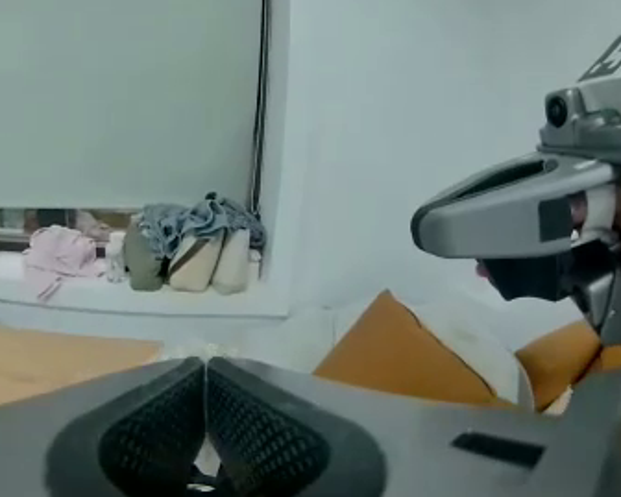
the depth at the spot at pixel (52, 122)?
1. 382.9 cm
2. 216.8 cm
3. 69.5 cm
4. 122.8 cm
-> 3
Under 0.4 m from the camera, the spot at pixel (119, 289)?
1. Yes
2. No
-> 2
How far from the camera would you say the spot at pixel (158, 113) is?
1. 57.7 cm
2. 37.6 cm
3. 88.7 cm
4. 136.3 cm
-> 3
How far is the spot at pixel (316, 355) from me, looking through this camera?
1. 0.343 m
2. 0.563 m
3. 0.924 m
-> 3
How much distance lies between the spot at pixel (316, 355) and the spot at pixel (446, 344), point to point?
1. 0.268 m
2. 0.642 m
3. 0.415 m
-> 3
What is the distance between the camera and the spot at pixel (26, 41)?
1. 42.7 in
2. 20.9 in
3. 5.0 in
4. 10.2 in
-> 2
